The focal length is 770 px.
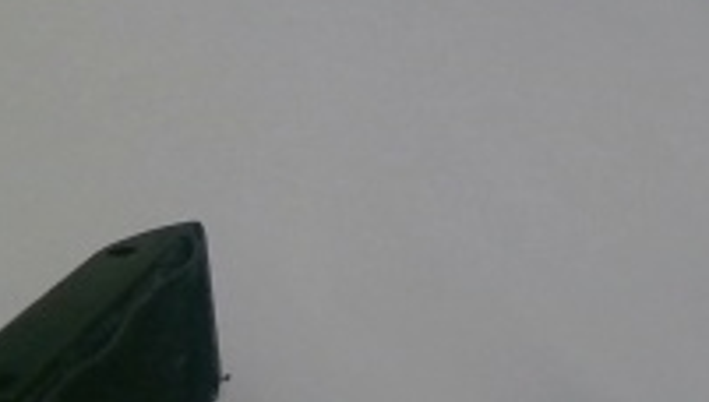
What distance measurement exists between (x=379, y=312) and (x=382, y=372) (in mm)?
17

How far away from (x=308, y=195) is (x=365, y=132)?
3.5 cm

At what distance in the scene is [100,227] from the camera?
7.51 inches

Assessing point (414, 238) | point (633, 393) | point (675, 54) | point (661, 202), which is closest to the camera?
point (633, 393)

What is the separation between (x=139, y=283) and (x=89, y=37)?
0.18 metres

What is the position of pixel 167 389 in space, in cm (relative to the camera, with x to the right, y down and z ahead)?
(-1.9, 2.0, 8.5)

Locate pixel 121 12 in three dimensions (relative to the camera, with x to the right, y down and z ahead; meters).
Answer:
(-0.072, -0.060, 0.257)

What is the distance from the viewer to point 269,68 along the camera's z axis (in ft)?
0.82

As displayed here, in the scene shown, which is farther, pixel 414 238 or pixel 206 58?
pixel 206 58

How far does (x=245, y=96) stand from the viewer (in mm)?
237

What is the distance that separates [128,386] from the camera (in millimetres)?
77

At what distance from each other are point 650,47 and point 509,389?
0.20 metres

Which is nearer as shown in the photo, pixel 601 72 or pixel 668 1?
pixel 601 72

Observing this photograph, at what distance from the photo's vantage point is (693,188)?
0.25 metres

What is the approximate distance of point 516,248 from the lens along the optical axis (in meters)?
0.21

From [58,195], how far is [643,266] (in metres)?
0.16

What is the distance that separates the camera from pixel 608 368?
0.19 meters

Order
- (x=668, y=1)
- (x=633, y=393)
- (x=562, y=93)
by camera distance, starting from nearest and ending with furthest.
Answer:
1. (x=633, y=393)
2. (x=562, y=93)
3. (x=668, y=1)

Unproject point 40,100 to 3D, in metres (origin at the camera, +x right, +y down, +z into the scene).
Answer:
(-0.082, -0.027, 0.219)

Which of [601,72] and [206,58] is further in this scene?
[601,72]

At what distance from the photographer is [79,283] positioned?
8.2 centimetres

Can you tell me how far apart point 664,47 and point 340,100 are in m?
0.16

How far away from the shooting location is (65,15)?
0.25 m
